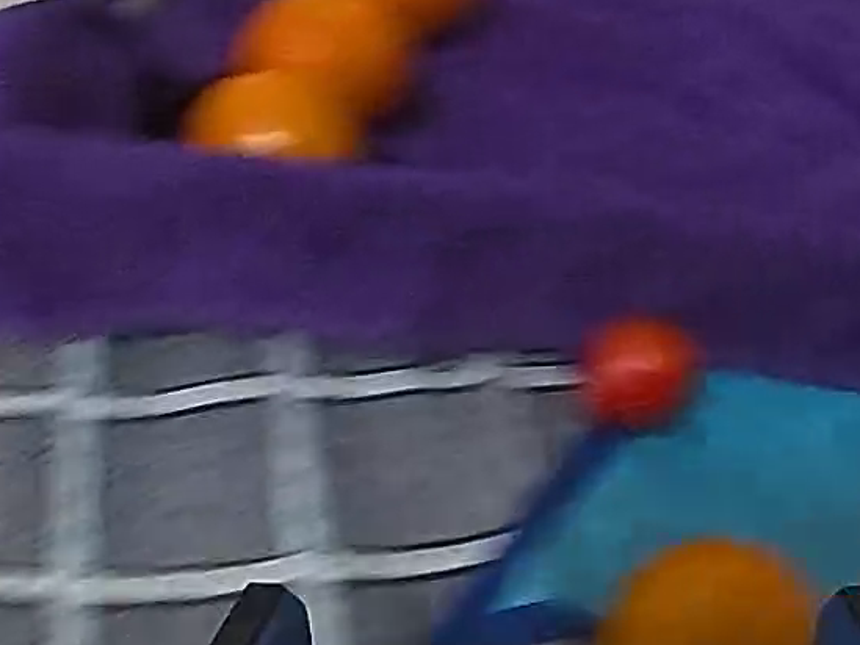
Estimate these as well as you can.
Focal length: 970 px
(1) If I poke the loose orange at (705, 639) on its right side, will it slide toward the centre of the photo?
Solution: Yes
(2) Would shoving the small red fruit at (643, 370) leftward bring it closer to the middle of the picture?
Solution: Yes
